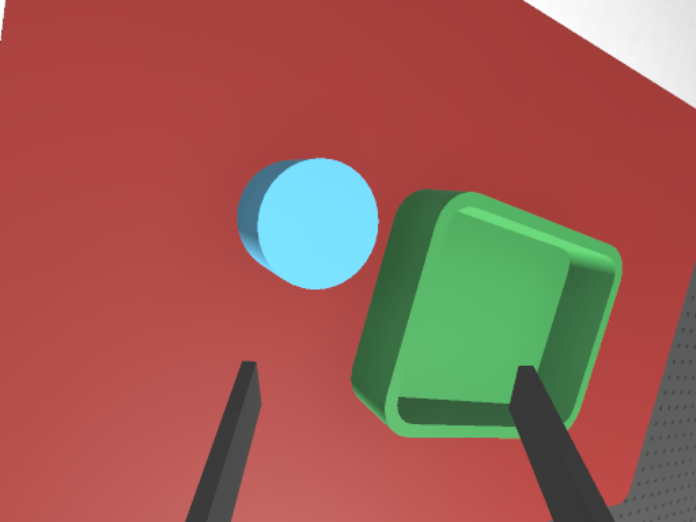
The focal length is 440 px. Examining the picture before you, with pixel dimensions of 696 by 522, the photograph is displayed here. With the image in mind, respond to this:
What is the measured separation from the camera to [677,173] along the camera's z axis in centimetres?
35.4

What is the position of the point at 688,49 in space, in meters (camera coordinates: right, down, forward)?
(1.192, -0.740, 1.527)

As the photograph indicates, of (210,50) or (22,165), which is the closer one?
(22,165)

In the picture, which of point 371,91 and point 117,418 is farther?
point 371,91

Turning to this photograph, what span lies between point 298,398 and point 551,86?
241 millimetres

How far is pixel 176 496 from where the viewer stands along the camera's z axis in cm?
20.9

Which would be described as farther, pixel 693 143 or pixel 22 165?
pixel 693 143

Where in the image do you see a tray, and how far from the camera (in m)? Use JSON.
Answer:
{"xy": [480, 316], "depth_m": 0.276}

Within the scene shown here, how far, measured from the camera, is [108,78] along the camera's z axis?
0.544 ft

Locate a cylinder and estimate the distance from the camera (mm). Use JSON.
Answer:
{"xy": [309, 220], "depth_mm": 178}

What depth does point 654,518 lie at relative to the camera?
1.477 ft

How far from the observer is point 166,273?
0.618 feet

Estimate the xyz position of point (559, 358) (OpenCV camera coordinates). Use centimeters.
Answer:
(14.6, 6.7, 30.0)

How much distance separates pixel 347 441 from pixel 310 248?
0.425 feet

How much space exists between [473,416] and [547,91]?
204mm

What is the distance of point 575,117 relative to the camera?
287 mm

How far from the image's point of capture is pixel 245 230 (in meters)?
0.187

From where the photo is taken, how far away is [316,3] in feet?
0.645

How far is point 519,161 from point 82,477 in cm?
28.3
